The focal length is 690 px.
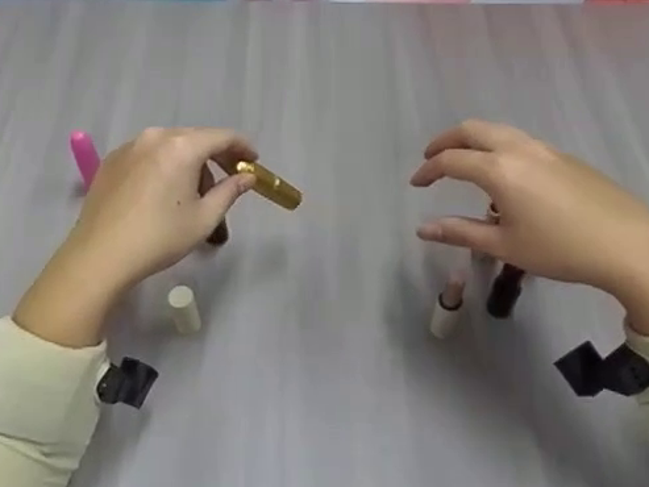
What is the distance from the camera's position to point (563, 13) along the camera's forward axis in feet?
2.568

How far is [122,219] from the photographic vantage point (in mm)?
414

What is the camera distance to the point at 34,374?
39.0 cm

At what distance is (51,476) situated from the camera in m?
0.413

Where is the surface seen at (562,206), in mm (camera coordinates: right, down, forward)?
(135, -22, 396)

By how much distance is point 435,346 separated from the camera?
0.555 metres

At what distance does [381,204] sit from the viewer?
2.067 ft

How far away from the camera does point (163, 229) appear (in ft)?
1.380

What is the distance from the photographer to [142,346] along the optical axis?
0.550 m

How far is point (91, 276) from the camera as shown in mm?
404
